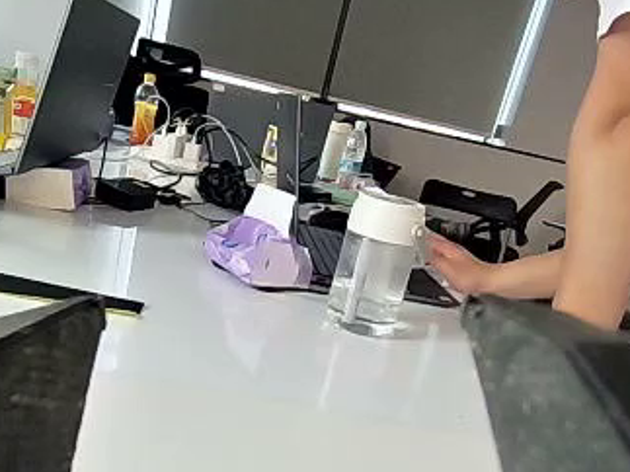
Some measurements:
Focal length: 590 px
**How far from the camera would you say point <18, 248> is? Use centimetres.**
65.5cm.

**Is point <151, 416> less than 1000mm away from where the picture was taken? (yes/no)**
Yes.

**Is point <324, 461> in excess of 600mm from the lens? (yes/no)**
No.

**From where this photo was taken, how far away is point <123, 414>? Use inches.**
15.3in.

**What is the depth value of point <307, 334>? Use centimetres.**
61.0cm.

